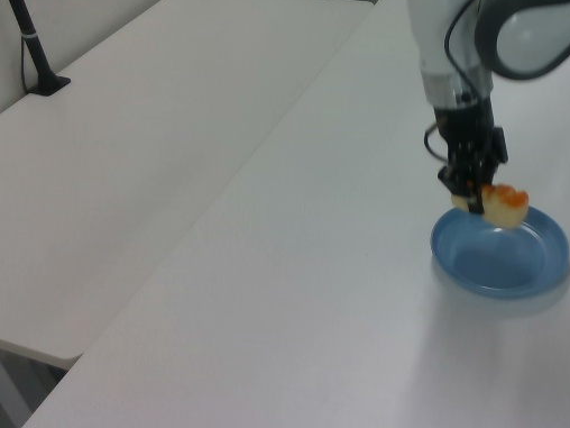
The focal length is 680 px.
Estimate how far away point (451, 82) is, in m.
0.832
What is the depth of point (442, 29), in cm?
79.8
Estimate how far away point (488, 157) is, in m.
0.932
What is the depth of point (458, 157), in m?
0.891
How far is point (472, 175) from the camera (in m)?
0.919
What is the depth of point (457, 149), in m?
0.890
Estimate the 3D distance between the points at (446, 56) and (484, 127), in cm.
11.4
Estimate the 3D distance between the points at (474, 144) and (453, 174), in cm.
5.7
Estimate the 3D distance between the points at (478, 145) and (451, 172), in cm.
6.4
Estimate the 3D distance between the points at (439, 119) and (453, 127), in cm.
2.4
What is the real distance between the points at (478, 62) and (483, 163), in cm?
16.9
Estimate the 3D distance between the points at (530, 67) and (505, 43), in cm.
3.9
